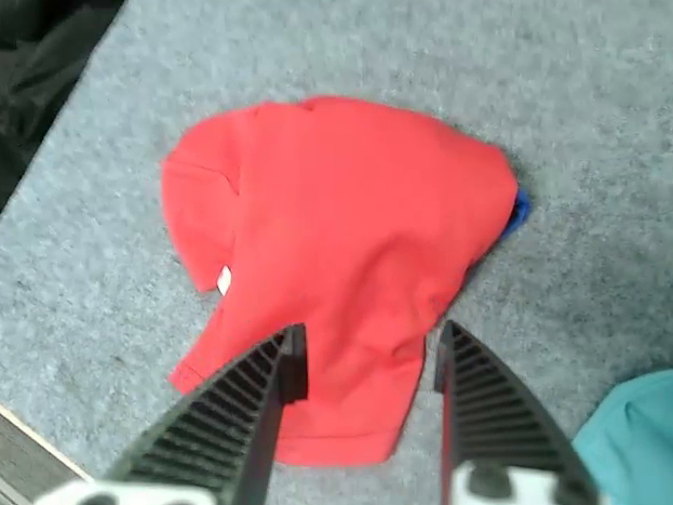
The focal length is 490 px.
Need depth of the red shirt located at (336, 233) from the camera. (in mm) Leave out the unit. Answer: 265
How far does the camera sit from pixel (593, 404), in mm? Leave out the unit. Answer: 276
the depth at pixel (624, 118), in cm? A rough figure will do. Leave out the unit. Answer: 30
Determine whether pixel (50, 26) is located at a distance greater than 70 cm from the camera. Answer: No
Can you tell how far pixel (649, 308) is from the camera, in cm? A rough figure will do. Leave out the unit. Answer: 28
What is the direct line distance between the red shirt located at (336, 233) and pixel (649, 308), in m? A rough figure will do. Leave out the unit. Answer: 0.18
